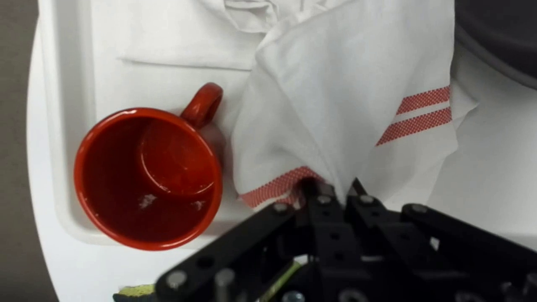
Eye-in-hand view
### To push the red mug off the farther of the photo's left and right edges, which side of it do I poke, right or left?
Left.

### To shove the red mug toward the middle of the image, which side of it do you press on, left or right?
Left.

